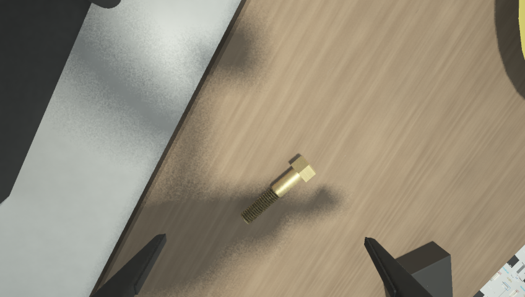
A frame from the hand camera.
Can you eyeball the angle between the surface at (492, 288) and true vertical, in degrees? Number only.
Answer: 90
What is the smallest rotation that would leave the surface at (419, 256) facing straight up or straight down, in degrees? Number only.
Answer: 90
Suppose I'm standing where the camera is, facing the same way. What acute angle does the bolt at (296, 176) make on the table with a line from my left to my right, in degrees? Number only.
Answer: 38
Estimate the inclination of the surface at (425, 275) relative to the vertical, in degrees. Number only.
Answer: 90
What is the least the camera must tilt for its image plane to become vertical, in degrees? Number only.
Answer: 66
